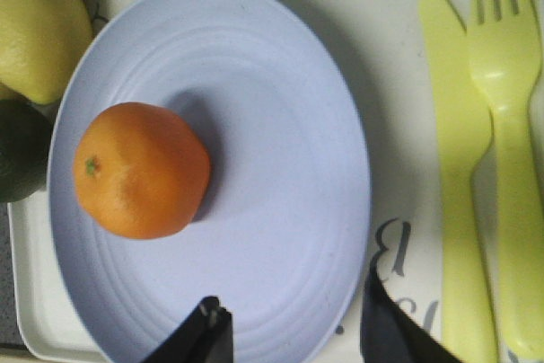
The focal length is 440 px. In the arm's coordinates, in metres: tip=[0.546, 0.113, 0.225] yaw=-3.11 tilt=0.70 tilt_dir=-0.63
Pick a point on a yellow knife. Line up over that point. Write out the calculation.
Yellow knife: at (458, 180)
Spot straight below the gripper: (420, 280)
Error right in the picture ≈ 0.019 m
Error up in the picture ≈ 0.044 m
Picture right, in the arm's axes = (cos(yaw), sin(yaw)) = (cos(-3.11), sin(-3.11)) = (-1.000, -0.032)
Picture up, in the arm's axes = (-sin(yaw), cos(yaw)) = (0.032, -1.000)
Move = error right · picture right + error up · picture up = 0.019 · (-1.000, -0.032) + 0.044 · (0.032, -1.000) = (-0.018, -0.045) m
Goal = tip + move = (0.546, 0.113) + (-0.018, -0.045) = (0.528, 0.068) m
Length of the move = √((-0.018)² + (-0.045)²) = 0.048 m
Lined up before the move (within 0.02 m)? 0.048 ≥ 0.02, so no
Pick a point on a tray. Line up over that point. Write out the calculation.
Tray: at (395, 81)
Spot straight below the gripper: (420, 280)
Error right in the picture ≈ -0.006 m
Error up in the picture ≈ 0.092 m
Picture right, in the arm's axes = (cos(yaw), sin(yaw)) = (cos(-3.11), sin(-3.11)) = (-1.000, -0.032)
Picture up, in the arm's axes = (-sin(yaw), cos(yaw)) = (0.032, -1.000)
Move = error right · picture right + error up · picture up = -0.006 · (-1.000, -0.032) + 0.092 · (0.032, -1.000) = (0.009, -0.092) m
Goal = tip + move = (0.546, 0.113) + (0.009, -0.092) = (0.555, 0.021) m
Length of the move = √(0.009² + (-0.092)²) = 0.092 m
Lined up before the move (within 0.02 m)? 0.092 ≥ 0.02, so no
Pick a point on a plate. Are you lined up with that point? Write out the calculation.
Plate: at (270, 180)
Spot straight below the gripper: (420, 280)
Error right in the picture ≈ -0.077 m
Error up in the picture ≈ 0.052 m
Picture right, in the arm's axes = (cos(yaw), sin(yaw)) = (cos(-3.11), sin(-3.11)) = (-1.000, -0.032)
Picture up, in the arm's axes = (-sin(yaw), cos(yaw)) = (0.032, -1.000)
Move = error right · picture right + error up · picture up = -0.077 · (-1.000, -0.032) + 0.052 · (0.032, -1.000) = (0.079, -0.050) m
Goal = tip + move = (0.546, 0.113) + (0.079, -0.050) = (0.625, 0.063) m
Length of the move = √(0.079² + (-0.050)²) = 0.093 m
Lined up (within 0.02 m)? 0.093 ≥ 0.02, so no
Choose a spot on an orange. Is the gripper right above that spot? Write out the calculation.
Orange: at (140, 172)
Spot straight below the gripper: (420, 280)
Error right in the picture ≈ -0.107 m
Error up in the picture ≈ 0.053 m
Picture right, in the arm's axes = (cos(yaw), sin(yaw)) = (cos(-3.11), sin(-3.11)) = (-1.000, -0.032)
Picture up, in the arm's axes = (-sin(yaw), cos(yaw)) = (0.032, -1.000)
Move = error right · picture right + error up · picture up = -0.107 · (-1.000, -0.032) + 0.053 · (0.032, -1.000) = (0.109, -0.050) m
Goal = tip + move = (0.546, 0.113) + (0.109, -0.050) = (0.655, 0.063) m
Length of the move = √(0.109² + (-0.050)²) = 0.120 m
Lined up (within 0.02 m)? 0.120 ≥ 0.02, so no
